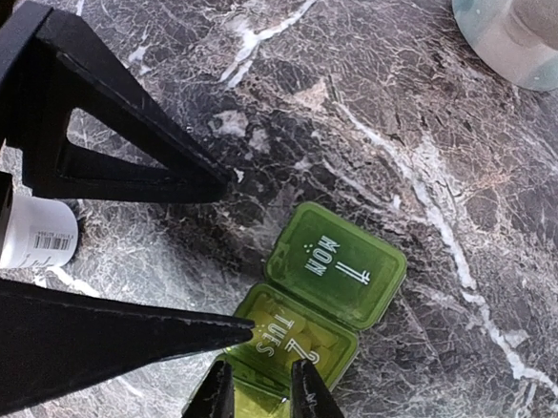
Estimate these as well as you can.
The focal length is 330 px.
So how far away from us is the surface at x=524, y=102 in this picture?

11.8 cm.

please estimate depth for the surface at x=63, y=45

5.9 cm.

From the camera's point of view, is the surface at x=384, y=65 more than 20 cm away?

No.

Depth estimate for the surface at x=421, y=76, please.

12.5 cm.

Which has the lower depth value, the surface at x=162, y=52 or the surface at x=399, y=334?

The surface at x=399, y=334.

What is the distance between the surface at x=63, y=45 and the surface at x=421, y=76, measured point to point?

13.1 cm.

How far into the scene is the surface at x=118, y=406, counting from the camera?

12.7 cm.

